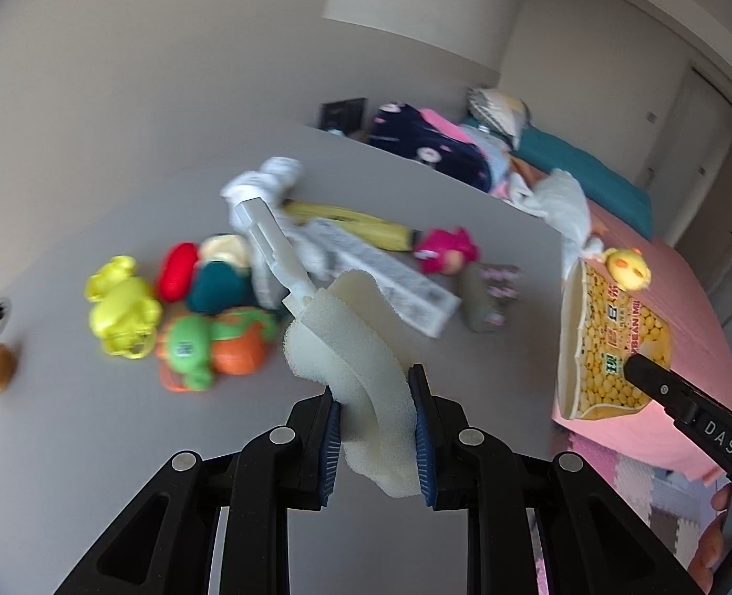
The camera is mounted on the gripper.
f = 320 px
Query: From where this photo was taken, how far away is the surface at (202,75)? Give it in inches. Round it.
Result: About 12 in.
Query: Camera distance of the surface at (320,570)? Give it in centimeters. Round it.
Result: The depth is 12 cm.
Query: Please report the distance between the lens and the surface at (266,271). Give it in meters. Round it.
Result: The depth is 0.21 m.
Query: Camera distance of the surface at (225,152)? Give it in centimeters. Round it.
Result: It's 42 cm away.
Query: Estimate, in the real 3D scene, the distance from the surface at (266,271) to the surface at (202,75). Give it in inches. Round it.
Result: Best guess: 13 in.
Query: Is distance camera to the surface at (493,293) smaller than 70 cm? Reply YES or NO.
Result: YES
